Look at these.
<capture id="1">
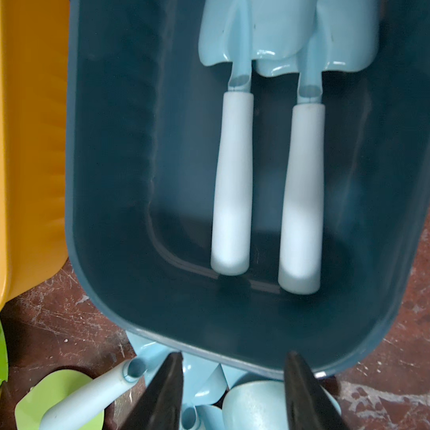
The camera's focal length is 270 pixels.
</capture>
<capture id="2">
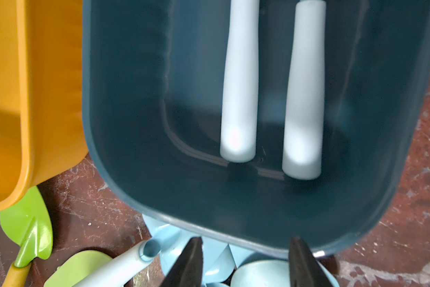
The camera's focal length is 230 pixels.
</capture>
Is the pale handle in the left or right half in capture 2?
Right
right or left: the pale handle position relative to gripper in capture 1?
Right
